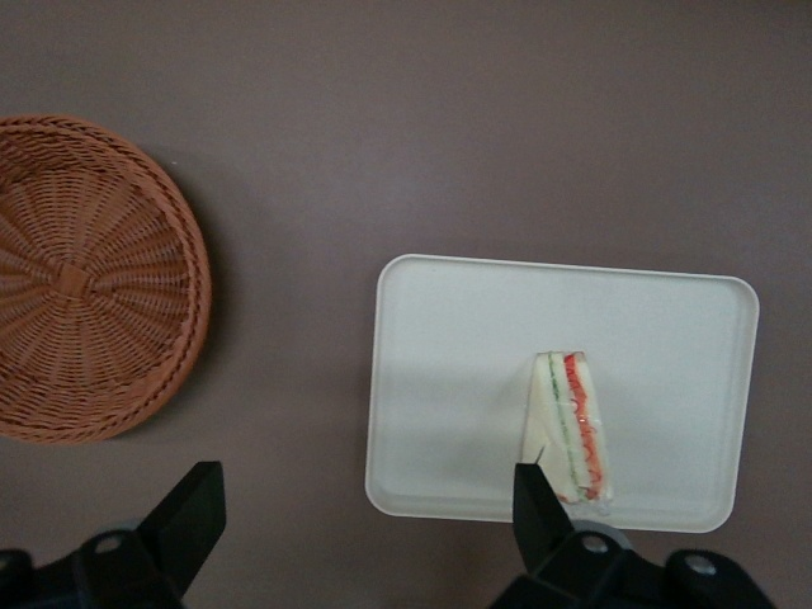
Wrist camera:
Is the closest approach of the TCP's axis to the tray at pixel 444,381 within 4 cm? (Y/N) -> N.
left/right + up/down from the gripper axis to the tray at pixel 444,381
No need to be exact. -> Right by 5 cm, then down by 7 cm.
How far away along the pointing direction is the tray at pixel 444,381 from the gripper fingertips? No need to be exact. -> 33 cm.
